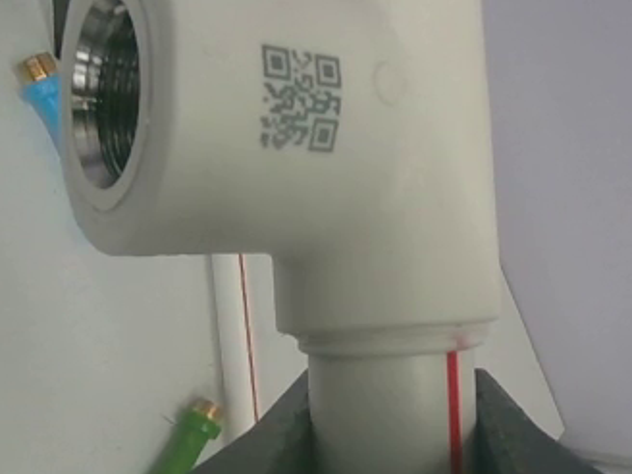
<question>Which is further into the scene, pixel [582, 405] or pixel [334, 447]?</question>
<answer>Pixel [582, 405]</answer>
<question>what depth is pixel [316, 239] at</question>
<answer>About 0.102 m</answer>
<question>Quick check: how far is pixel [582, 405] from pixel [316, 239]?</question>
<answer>About 0.710 m</answer>
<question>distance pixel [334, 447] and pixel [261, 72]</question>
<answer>About 0.054 m</answer>
